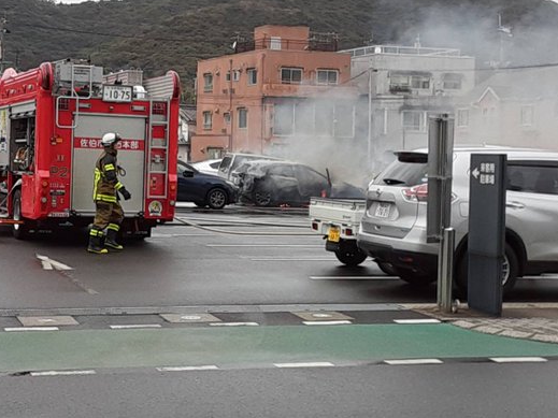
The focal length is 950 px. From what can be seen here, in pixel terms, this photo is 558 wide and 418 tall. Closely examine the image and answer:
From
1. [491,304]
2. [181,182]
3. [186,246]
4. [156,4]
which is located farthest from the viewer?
[156,4]

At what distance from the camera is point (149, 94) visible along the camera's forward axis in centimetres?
1663

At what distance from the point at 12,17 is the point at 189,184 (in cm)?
4747

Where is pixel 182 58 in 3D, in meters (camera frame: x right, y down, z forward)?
(-7.24, -11.26, 70.86)

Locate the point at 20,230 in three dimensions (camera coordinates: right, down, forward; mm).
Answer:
(-4504, 376, 16493)

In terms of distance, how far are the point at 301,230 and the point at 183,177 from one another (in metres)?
6.99

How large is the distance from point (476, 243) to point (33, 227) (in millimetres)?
8691

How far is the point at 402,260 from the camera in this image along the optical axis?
1147cm

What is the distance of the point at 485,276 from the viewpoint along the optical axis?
10196 mm

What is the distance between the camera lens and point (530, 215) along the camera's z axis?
11.4m

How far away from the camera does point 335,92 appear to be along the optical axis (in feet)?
174

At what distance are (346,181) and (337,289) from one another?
23.7m

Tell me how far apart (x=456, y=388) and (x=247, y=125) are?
51.2 meters

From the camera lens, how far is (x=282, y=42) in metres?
56.9

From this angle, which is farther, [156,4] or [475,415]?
[156,4]

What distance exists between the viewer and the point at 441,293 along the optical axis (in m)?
10.4

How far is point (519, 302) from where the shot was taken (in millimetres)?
11598

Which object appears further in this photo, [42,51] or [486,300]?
[42,51]

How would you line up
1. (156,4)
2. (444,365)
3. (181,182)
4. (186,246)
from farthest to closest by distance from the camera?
1. (156,4)
2. (181,182)
3. (186,246)
4. (444,365)

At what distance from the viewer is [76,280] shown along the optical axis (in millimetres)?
11953

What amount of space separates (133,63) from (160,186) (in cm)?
4870

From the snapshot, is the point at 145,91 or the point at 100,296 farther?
the point at 145,91

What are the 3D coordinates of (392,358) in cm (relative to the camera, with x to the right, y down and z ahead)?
(96, 126, 807)
